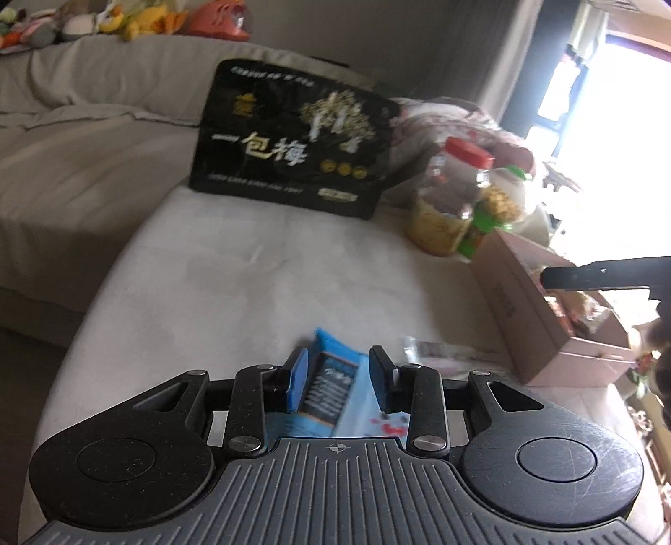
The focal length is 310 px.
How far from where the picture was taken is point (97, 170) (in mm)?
433

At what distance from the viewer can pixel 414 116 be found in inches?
19.20

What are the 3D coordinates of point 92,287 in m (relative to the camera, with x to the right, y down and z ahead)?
(-0.414, 0.017, 0.412)

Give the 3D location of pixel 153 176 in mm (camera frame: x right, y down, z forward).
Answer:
(-328, -180, 471)

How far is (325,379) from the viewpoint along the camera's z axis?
184 mm

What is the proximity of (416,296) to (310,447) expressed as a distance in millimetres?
270

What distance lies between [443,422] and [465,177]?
35.6 centimetres

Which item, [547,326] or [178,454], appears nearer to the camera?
[178,454]

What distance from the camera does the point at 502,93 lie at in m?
0.695

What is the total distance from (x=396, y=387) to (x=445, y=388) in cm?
1.7

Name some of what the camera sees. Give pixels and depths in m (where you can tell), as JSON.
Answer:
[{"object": "pink cardboard box", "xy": [524, 310], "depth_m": 0.280}, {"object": "clear wrapper", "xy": [436, 350]}, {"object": "green-lidded jar", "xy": [499, 206], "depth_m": 0.388}, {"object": "red-lidded jar", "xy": [453, 197], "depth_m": 0.378}, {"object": "blue snack packet", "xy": [331, 390], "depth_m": 0.180}, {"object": "grey sofa", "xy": [84, 147], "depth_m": 0.476}]

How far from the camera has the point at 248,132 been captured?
0.327m

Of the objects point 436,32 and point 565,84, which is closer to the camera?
point 436,32

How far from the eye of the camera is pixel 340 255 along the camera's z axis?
1.080ft

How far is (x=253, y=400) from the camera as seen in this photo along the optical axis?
0.078 meters

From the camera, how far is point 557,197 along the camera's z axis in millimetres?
2070

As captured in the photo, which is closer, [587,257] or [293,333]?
[293,333]

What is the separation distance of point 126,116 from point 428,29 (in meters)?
1.098
